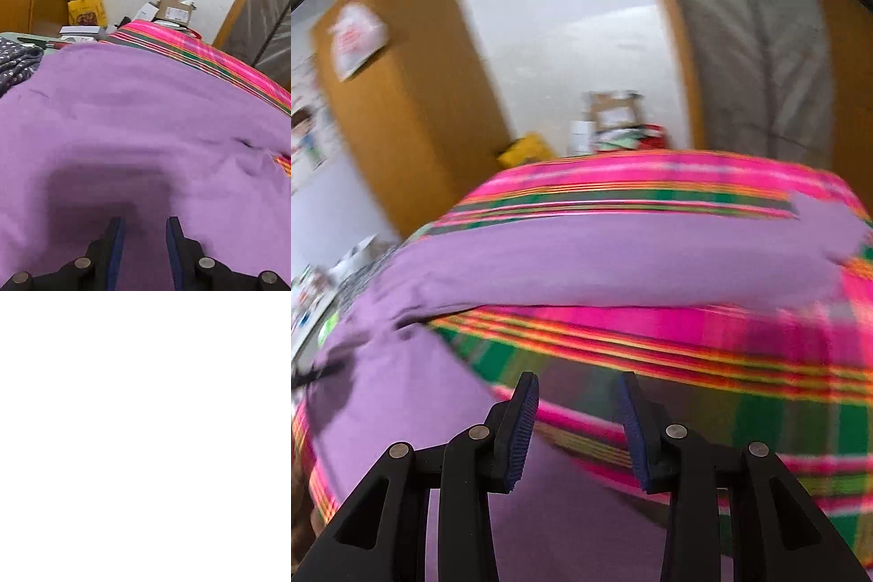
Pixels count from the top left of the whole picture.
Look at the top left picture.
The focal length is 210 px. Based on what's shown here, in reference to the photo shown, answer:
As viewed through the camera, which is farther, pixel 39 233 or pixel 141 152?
pixel 141 152

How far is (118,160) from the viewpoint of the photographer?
0.516 feet

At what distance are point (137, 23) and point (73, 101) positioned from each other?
1.323 ft

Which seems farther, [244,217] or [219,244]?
[244,217]

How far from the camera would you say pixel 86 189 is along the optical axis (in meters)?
0.134

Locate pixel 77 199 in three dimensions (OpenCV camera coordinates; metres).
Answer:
(-0.045, 0.034, 0.126)

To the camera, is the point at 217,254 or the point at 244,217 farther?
the point at 244,217

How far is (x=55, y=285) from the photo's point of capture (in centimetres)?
5.7

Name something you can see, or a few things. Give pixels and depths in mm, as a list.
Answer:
- purple garment [134,120]: 191 mm
- yellow bag [87,10]: 1046 mm

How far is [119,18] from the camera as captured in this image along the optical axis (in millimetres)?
1206

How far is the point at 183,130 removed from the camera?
0.203m

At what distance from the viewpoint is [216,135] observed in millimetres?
214

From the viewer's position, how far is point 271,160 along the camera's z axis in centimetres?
22.5

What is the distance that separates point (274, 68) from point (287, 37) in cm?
33.0

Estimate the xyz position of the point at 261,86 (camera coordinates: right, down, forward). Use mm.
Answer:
(295, -157, 459)

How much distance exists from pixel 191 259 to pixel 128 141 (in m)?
0.115

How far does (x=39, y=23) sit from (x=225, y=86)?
3.304ft

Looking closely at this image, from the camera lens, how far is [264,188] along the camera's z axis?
0.627 feet
